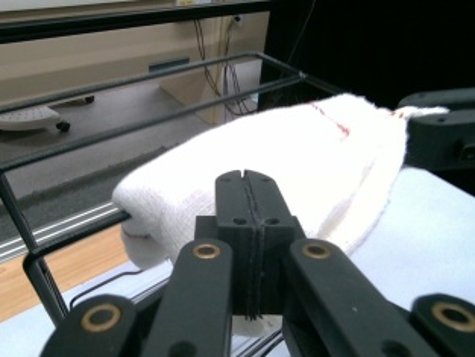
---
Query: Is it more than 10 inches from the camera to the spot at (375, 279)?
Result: yep
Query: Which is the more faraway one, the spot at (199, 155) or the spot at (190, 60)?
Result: the spot at (190, 60)
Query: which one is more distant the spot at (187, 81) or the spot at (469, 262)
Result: the spot at (187, 81)
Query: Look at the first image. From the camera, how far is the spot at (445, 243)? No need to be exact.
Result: 20 inches
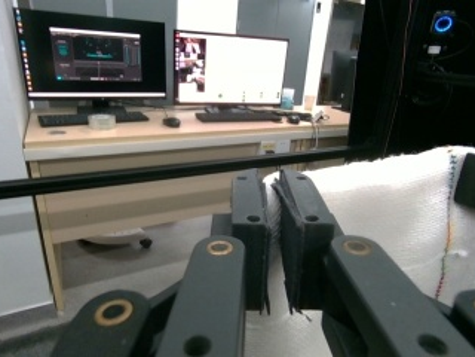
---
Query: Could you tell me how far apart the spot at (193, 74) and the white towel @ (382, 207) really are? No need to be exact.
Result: 61 inches
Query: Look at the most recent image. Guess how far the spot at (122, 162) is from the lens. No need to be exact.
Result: 48 inches
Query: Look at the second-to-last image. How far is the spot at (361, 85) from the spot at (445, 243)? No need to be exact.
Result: 44 inches
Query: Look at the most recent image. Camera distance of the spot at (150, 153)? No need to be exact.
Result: 49 inches
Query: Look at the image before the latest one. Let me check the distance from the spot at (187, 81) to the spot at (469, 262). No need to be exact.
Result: 65 inches
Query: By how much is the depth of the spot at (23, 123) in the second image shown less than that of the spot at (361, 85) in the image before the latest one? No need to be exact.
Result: 14 inches
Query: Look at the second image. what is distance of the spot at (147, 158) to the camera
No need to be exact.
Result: 49 inches
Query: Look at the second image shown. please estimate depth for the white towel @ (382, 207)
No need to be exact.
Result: 6 inches
